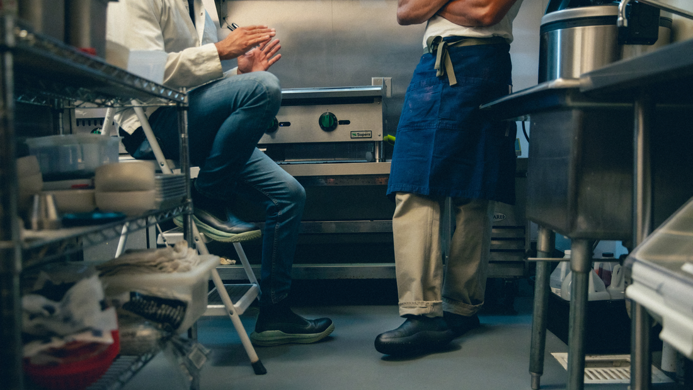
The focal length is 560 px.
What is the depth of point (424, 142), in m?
2.155
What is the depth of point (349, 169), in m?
2.671
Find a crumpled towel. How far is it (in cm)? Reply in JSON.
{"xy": [152, 261], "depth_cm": 151.6}
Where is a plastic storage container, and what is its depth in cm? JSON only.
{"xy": [73, 154], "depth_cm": 153.9}
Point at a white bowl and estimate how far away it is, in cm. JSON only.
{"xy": [126, 201], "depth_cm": 140.5}
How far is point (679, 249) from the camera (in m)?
1.174
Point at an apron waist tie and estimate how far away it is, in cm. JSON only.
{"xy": [445, 55], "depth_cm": 213.3}
